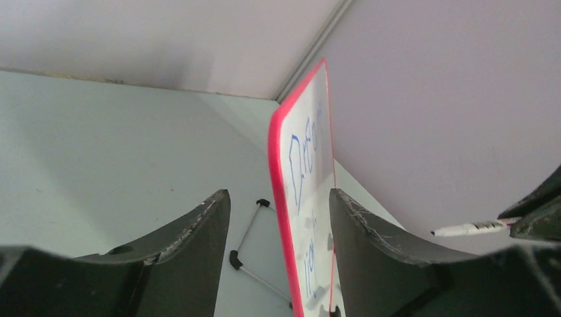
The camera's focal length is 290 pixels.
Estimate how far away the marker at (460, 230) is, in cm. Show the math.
True span ≈ 7.3 cm
Opposite edges: (432, 234), (513, 223)
Span in the image = sqrt((513 - 432)^2 + (234 - 223)^2) = 82 px
Depth = focal length * true span / span in the image = 290 * 7.3 / 82 = 25.8 cm
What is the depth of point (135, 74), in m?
0.554
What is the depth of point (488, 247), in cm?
73.2
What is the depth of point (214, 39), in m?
0.619
